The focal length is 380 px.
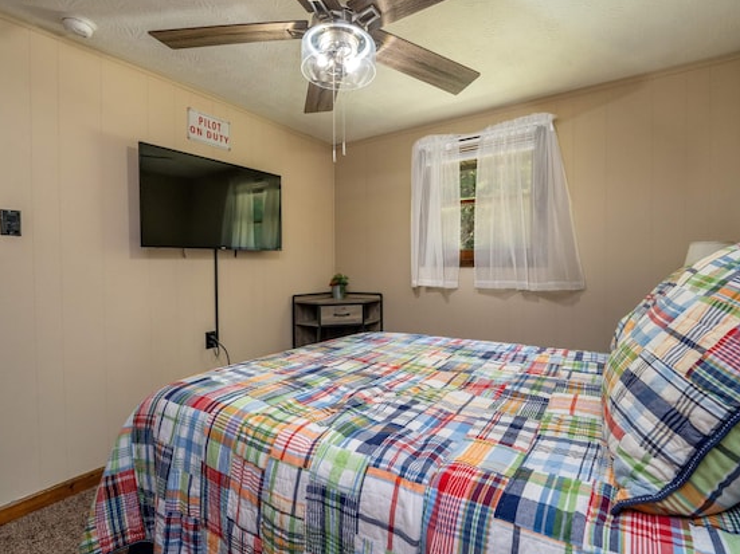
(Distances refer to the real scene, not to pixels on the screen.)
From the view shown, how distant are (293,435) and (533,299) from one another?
7.74ft

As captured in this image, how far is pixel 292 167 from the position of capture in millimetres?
3419

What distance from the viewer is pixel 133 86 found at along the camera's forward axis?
2.34 m

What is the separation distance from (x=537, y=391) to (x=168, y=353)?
90.6 inches

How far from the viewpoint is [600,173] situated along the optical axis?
259 centimetres

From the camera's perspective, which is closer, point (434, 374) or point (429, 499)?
point (429, 499)

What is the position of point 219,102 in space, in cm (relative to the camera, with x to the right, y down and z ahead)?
(-111, -129, 280)

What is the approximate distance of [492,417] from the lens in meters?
1.06

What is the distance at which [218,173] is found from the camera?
8.75 ft

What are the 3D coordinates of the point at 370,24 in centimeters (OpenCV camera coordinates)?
(0, -95, 142)

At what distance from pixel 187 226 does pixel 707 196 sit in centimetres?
330

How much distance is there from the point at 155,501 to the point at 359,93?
102 inches

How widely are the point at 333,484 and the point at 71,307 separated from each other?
201 centimetres

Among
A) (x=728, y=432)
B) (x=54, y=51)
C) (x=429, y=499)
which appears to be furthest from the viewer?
(x=54, y=51)

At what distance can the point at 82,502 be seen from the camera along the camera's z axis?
6.56 feet

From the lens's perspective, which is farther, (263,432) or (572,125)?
(572,125)

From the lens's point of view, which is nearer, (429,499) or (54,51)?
(429,499)

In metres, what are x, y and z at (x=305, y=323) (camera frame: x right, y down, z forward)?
(-0.57, 0.42, 3.37)

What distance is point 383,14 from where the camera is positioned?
1.38m

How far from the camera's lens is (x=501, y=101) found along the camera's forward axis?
2796 mm

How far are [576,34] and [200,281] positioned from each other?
277cm

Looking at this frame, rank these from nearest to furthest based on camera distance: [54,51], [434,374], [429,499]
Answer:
[429,499]
[434,374]
[54,51]

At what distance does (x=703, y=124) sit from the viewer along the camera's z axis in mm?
2285
